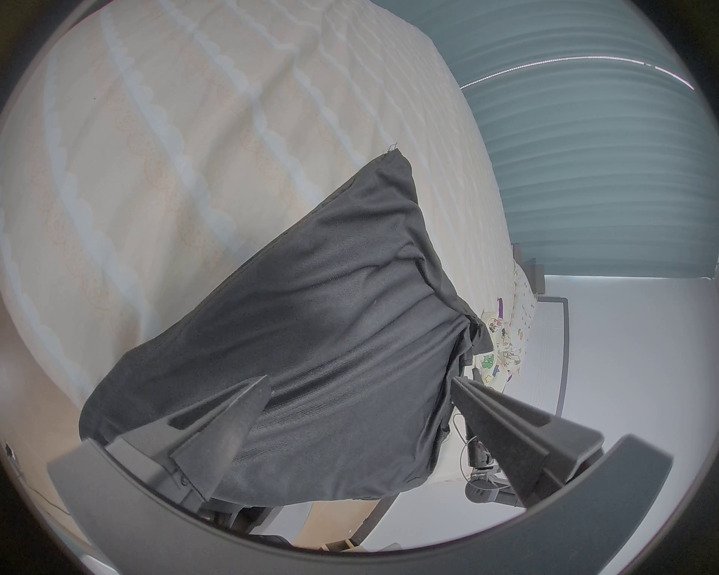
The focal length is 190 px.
Prompt: Is it the spot at pixel <421, 436> or the spot at pixel <215, 162> that's closer to the camera?
(A) the spot at pixel <215, 162>
(B) the spot at pixel <421, 436>
Response: (A) the spot at pixel <215, 162>

Prompt: Checking: how far is the spot at pixel <278, 171> from my camera right now?
(A) 0.130 metres
(B) 0.064 metres
Response: (A) 0.130 metres

Prompt: What depth does the camera see the spot at pixel <330, 354> at?
(A) 0.110 metres
(B) 0.164 metres
Response: (B) 0.164 metres

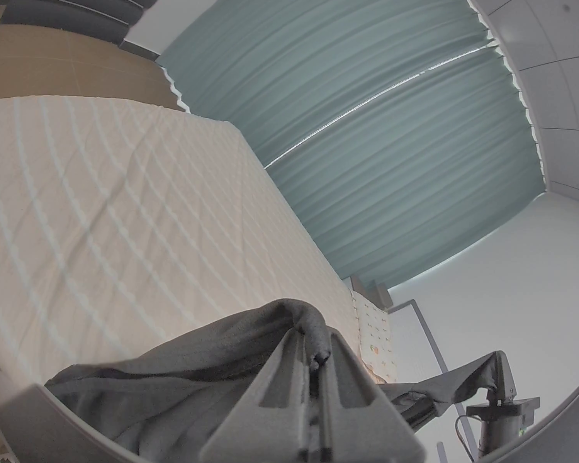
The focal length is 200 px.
Prompt: Is it the spot at pixel <273, 105> or the spot at pixel <369, 351> that's closer to the camera?
(A) the spot at pixel <369, 351>
(B) the spot at pixel <273, 105>
Response: (A) the spot at pixel <369, 351>

Prompt: Checking: how far is the spot at pixel <361, 324> from my camera right now?
(A) 0.604 metres
(B) 0.140 metres
(C) 1.256 metres
(D) 0.290 metres
Response: (C) 1.256 metres

Prompt: What depth does the camera see the spot at pixel <395, 284> at?
(A) 1.341 metres
(B) 1.894 metres
Response: (B) 1.894 metres

